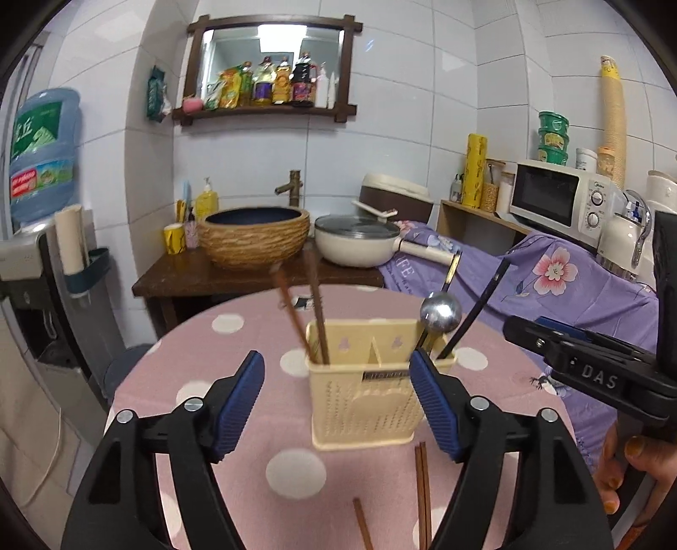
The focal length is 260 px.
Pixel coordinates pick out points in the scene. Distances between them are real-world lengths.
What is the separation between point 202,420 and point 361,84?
4.115 feet

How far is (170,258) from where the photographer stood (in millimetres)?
814

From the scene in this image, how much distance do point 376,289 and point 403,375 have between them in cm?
47.5

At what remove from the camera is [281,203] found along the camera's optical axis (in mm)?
1066

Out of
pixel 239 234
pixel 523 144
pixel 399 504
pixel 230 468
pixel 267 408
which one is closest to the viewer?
pixel 399 504

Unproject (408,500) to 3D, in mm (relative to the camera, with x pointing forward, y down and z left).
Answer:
(211, 245, -80)

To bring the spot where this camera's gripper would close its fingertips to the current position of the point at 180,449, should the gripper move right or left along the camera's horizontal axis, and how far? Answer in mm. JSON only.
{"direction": "left", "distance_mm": 43}

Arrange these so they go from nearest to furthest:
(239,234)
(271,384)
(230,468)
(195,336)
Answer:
(230,468) < (271,384) < (195,336) < (239,234)

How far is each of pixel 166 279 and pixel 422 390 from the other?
2.650 ft

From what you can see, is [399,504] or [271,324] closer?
[399,504]

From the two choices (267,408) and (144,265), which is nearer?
(267,408)

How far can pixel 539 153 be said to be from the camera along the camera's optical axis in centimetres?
71.4

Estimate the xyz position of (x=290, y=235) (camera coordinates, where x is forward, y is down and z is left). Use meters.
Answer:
(0.746, -0.146, 0.139)

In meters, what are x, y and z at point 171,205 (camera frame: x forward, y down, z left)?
(0.902, -0.334, 0.708)

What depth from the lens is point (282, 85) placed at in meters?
0.769

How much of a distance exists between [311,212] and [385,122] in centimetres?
54.5

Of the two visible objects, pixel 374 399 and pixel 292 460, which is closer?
pixel 374 399

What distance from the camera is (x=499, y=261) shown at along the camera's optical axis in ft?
2.553

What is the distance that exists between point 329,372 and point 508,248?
3.689 ft

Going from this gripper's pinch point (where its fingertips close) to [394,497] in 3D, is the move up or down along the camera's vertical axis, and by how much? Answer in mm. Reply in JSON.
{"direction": "down", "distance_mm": 207}

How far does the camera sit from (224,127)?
861mm

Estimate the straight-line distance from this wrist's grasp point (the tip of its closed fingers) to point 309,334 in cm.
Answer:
12.7

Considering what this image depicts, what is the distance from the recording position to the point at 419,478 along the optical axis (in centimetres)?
23.4

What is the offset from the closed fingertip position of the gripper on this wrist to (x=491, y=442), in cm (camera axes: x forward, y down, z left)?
(-8.0, 0.7, -4.1)

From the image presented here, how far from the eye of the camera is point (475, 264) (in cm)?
78.3

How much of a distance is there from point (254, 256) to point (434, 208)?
0.958 metres

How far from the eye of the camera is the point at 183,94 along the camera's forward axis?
0.718 meters
